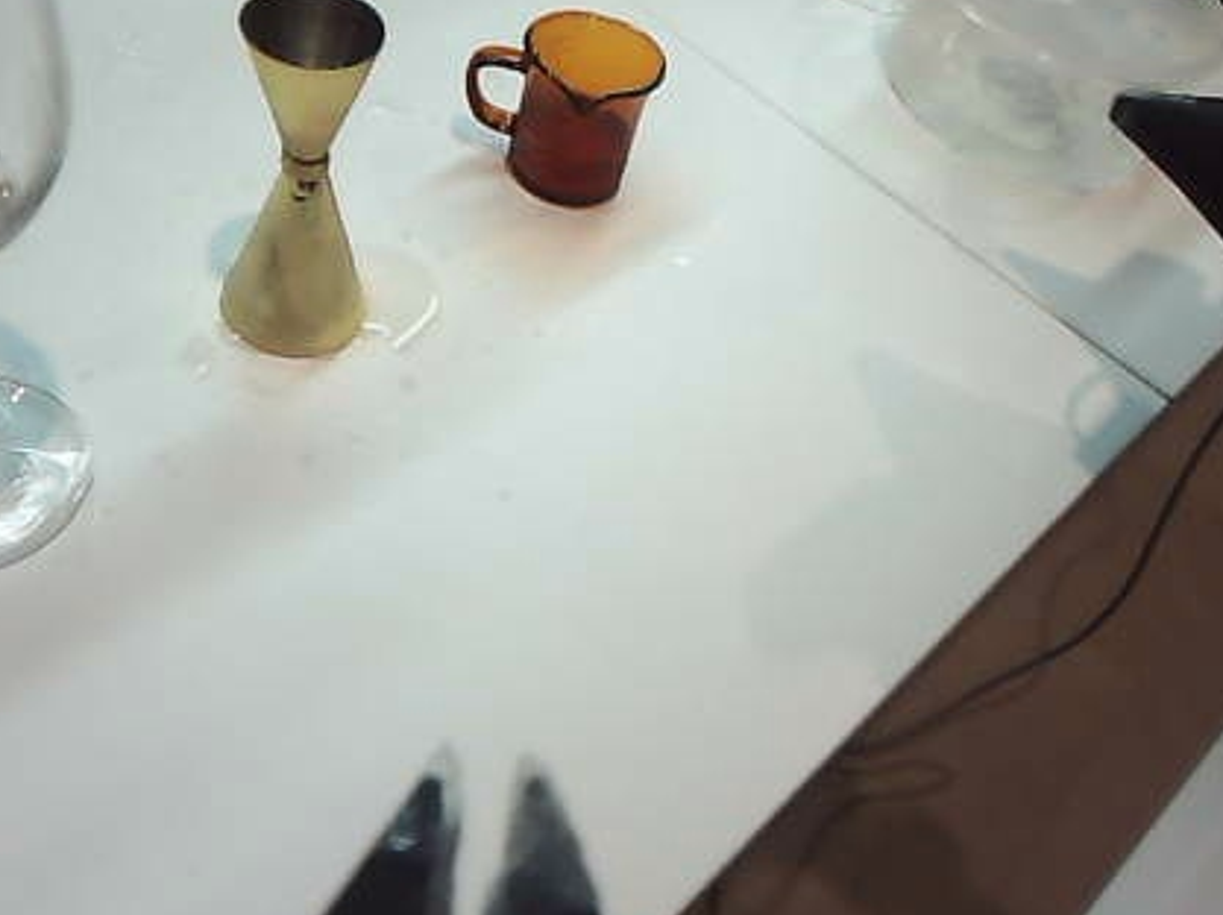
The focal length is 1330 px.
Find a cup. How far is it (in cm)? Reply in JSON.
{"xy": [590, 68], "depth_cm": 54.1}
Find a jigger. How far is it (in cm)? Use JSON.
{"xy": [288, 291], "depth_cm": 45.7}
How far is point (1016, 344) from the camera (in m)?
0.563
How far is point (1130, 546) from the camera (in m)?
1.475
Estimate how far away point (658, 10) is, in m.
0.682
